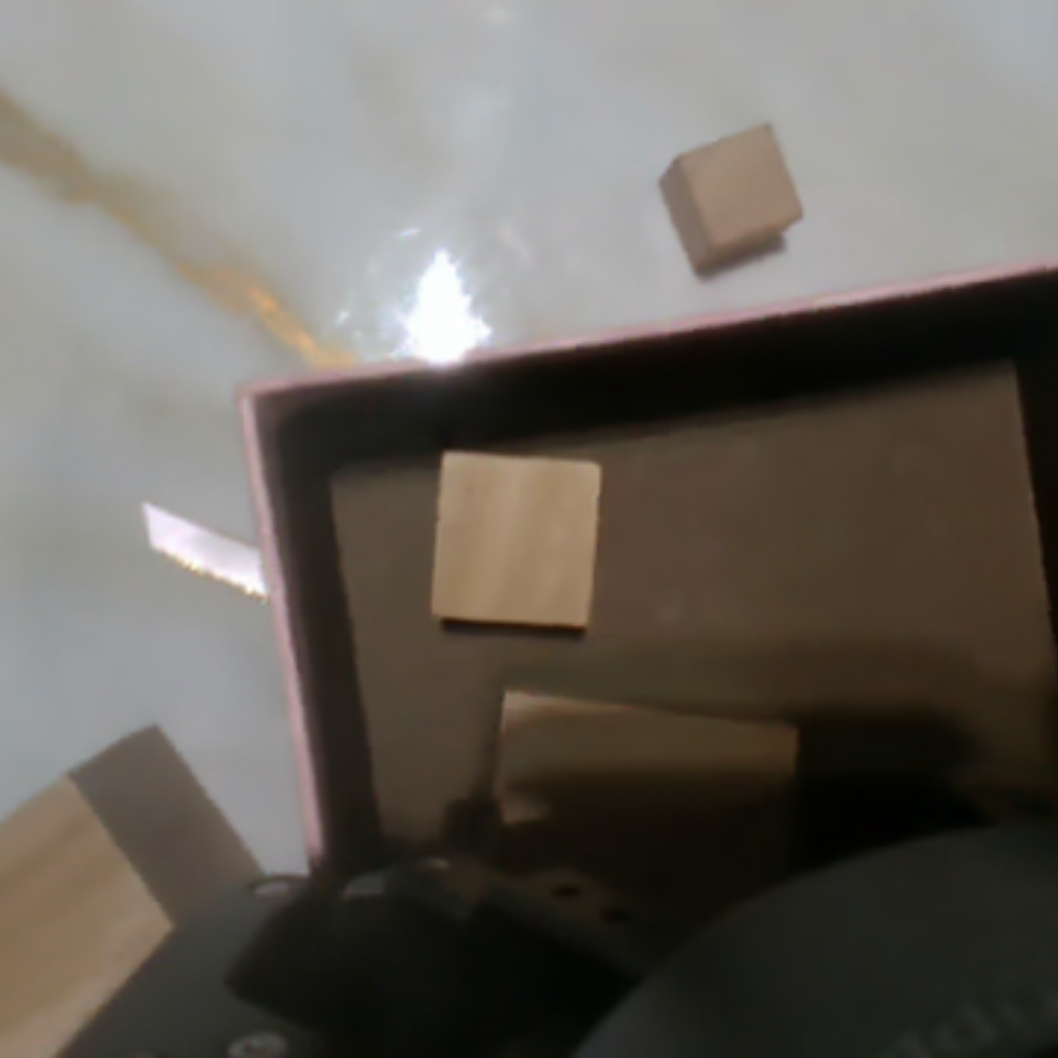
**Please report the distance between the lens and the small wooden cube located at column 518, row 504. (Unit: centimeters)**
Maybe 23.5cm.

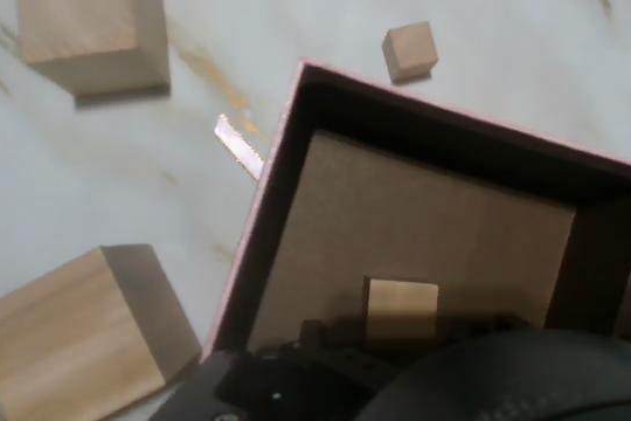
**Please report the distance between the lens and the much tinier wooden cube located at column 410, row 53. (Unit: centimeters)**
Maybe 24.3cm.

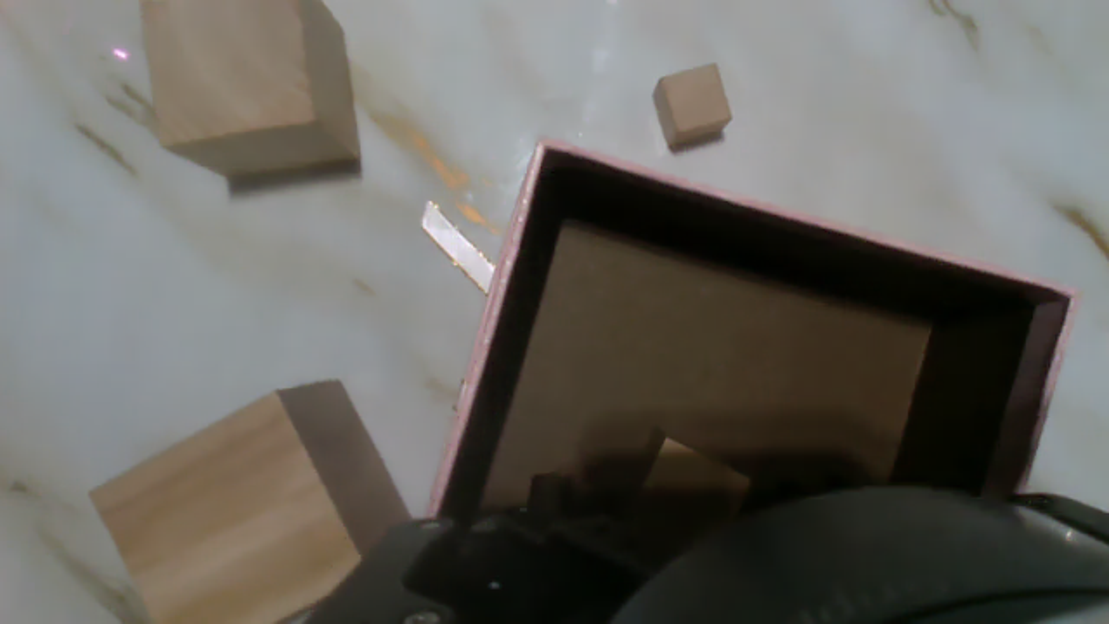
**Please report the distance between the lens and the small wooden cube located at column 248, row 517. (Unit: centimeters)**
Maybe 22.0cm.

